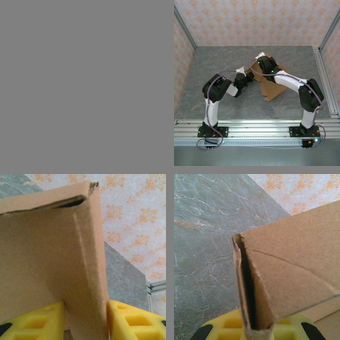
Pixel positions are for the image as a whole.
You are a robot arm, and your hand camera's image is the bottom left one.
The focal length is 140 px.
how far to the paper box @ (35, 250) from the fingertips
About 5.2 cm.
